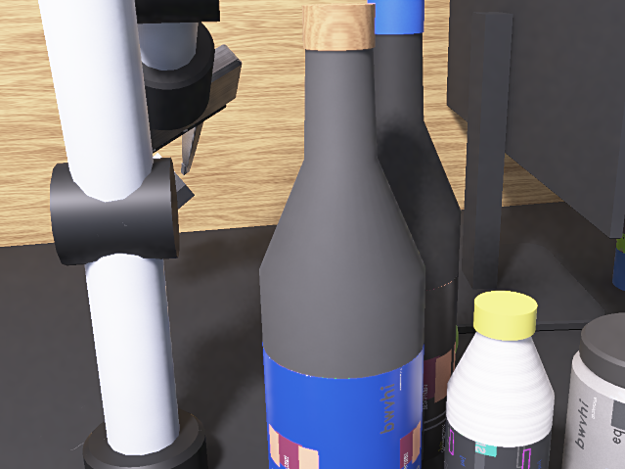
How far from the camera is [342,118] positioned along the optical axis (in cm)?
30.4

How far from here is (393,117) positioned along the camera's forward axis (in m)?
0.394

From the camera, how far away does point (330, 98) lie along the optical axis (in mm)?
302

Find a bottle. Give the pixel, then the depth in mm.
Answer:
(499, 399), 356 mm

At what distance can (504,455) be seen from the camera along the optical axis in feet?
1.184

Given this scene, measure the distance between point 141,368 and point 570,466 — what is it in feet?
0.836

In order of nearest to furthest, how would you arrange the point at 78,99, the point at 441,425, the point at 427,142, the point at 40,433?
1. the point at 78,99
2. the point at 427,142
3. the point at 441,425
4. the point at 40,433

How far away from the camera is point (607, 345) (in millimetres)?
392

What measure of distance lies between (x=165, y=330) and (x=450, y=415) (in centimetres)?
18.1

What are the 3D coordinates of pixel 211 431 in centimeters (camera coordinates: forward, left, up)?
(54.8, 7.4, -14.4)

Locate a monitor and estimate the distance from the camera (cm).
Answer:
[549,122], 58.8 cm

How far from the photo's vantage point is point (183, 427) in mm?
491

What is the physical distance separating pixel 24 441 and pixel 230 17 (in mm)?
574

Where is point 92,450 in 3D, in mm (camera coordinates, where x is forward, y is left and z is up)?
(469, 138, -136)

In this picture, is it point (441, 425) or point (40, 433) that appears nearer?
point (441, 425)

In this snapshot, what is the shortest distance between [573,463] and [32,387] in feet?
1.402

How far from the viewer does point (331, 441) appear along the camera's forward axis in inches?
12.87

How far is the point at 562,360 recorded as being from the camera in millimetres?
633
